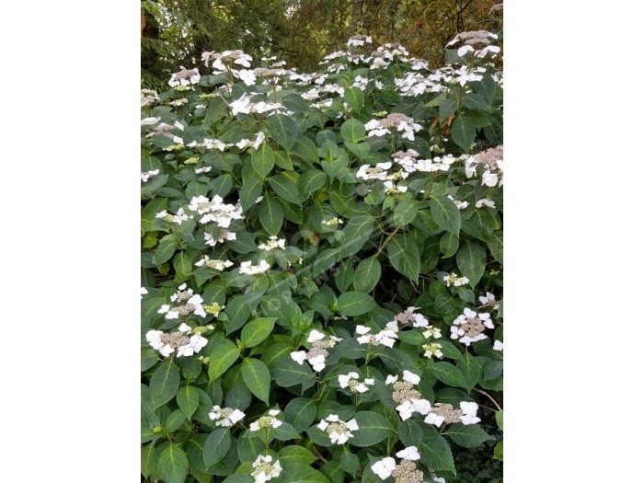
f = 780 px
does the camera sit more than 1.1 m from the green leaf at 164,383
yes

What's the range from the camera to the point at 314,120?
about 2.32 m

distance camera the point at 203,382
about 1.69 m

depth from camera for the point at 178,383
about 1.65 m

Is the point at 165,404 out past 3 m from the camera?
no

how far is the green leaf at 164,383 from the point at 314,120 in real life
about 1.00 m

